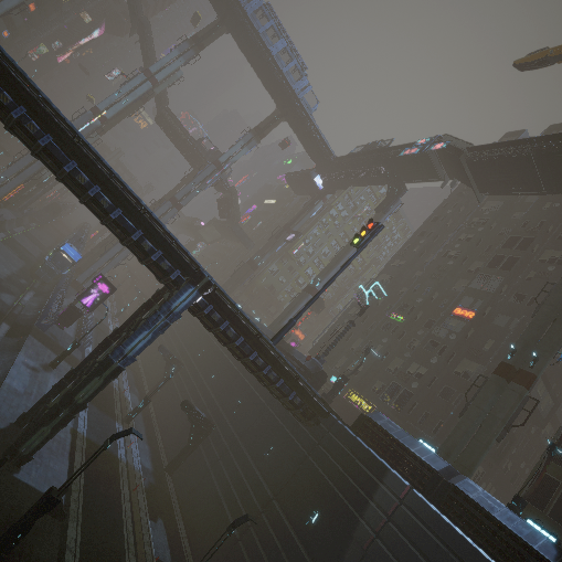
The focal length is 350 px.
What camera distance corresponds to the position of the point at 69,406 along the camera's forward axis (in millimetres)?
16655

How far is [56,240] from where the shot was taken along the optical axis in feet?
239

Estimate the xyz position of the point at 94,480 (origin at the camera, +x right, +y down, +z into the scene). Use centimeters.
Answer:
(-1044, 1103, 2027)

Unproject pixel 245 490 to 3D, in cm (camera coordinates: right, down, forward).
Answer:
(-233, 1333, 2381)

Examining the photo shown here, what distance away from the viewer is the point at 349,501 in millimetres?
19650

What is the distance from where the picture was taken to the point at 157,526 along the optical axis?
2213 cm

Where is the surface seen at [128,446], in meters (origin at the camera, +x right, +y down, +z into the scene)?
(-11.22, 12.01, 26.57)

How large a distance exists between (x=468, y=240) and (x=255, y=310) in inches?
1826

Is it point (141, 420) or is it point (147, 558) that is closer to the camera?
point (147, 558)

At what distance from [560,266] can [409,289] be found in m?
14.2

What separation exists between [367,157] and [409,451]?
4004 centimetres

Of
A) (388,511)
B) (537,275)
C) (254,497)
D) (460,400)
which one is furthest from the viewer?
(537,275)

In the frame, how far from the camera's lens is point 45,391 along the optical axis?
75.3 feet

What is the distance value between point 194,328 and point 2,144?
62.0 meters

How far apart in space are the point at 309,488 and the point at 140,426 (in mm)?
16948

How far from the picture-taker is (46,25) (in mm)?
63604

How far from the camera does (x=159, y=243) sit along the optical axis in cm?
1691

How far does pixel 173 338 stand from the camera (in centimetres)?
4734

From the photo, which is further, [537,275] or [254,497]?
[537,275]

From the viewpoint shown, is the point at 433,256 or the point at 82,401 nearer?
the point at 82,401

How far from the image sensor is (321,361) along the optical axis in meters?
30.5

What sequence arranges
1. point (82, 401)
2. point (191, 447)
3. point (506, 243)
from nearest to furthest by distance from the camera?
1. point (82, 401)
2. point (191, 447)
3. point (506, 243)

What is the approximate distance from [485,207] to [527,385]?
29680mm
